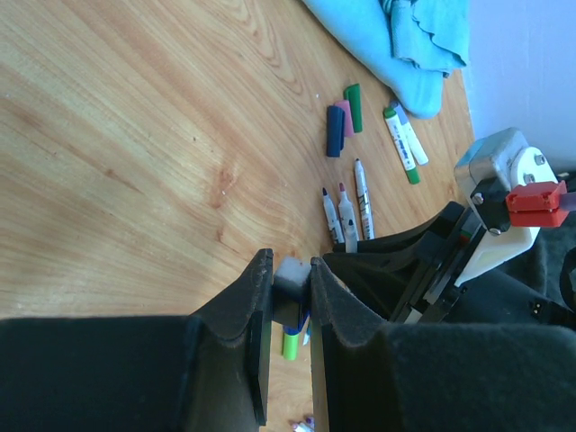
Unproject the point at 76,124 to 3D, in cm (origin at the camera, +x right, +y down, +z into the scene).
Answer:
(-9.5, -4.1, 15.2)

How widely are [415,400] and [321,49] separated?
289mm

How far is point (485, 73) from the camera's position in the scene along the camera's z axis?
572 mm

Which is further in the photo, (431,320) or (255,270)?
(431,320)

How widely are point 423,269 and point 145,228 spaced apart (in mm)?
159

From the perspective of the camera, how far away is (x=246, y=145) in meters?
0.23

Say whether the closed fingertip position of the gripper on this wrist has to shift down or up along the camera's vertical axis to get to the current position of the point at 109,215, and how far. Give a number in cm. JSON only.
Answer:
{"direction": "up", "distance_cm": 2.0}

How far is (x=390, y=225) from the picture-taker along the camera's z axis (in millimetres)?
422

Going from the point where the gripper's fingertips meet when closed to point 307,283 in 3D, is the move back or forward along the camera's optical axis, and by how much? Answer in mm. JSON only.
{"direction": "back", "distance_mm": 27}

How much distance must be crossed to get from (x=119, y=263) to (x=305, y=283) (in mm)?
105

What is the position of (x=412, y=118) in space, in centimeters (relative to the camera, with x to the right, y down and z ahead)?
(14.7, -12.5, 43.2)

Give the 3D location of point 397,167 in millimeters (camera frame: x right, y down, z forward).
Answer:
(123, -61, 415)

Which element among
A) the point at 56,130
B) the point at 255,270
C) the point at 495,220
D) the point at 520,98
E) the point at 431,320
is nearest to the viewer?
the point at 255,270

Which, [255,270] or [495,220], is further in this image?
[495,220]

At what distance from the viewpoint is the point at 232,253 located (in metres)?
0.23

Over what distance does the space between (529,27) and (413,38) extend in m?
0.30

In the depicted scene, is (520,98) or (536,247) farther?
(520,98)

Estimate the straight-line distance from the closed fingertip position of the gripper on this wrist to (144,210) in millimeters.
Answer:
86

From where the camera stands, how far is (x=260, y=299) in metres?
0.09

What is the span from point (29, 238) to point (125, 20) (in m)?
0.11

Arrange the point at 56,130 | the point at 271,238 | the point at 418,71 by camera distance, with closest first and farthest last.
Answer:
the point at 56,130, the point at 271,238, the point at 418,71

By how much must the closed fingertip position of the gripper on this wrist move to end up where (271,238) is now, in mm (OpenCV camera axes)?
(-16, -4, 111)

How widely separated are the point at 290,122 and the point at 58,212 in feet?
0.53

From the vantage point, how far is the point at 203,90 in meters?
0.20

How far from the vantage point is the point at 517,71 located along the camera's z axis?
0.55 metres

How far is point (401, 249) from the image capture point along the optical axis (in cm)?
26.2

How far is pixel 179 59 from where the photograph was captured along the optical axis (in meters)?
0.18
